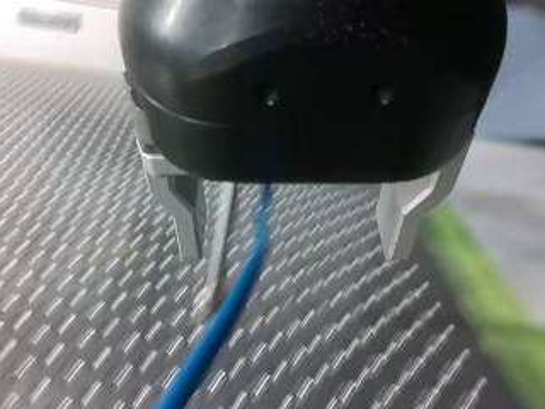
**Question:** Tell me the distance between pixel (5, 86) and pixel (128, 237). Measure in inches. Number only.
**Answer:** 13.1

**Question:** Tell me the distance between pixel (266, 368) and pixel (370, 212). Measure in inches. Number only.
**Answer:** 8.3

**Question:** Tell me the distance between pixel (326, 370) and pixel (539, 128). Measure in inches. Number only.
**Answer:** 27.2

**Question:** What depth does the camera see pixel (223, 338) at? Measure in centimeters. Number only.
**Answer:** 24.9

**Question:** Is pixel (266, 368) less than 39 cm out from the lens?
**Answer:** Yes.

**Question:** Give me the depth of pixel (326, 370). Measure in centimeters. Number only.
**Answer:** 24.3

